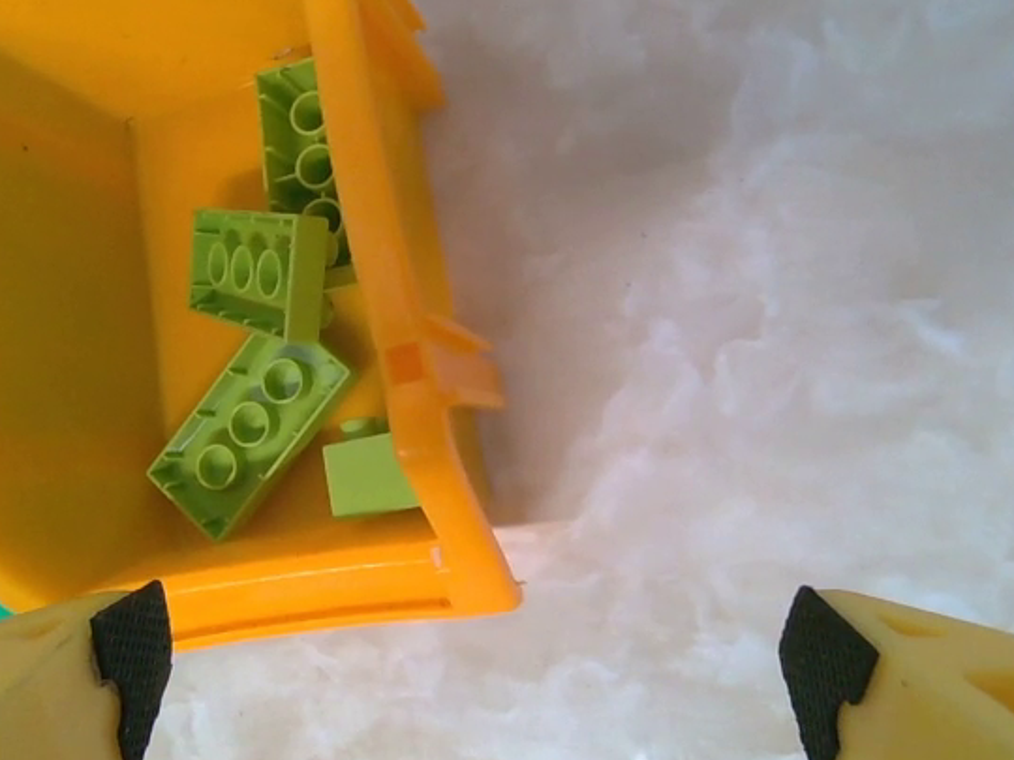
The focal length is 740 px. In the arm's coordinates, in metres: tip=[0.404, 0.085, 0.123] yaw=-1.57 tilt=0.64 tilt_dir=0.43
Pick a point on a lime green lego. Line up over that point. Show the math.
Lime green lego: at (276, 389)
Spot straight below the gripper: (592, 530)
Offset right in the picture ~ -0.088 m
Offset up in the picture ~ 0.039 m
Picture right, in the arm's axes = (cos(yaw), sin(yaw)) = (cos(-1.57), sin(-1.57)) = (0.001, -1.000)
Picture up, in the arm's axes = (-sin(yaw), cos(yaw)) = (1.000, 0.001)
Move = offset right * picture right + offset up * picture up = -0.088 * (0.001, -1.000) + 0.039 * (1.000, 0.001) = (0.039, 0.088) m
New position = tip + move = (0.404, 0.085) + (0.039, 0.088) = (0.443, 0.173) m
Length of the move = sqrt(0.039**2 + 0.088**2) = 0.096 m
Already lined up (within 0.02 m)? 0.096 >= 0.02, so no
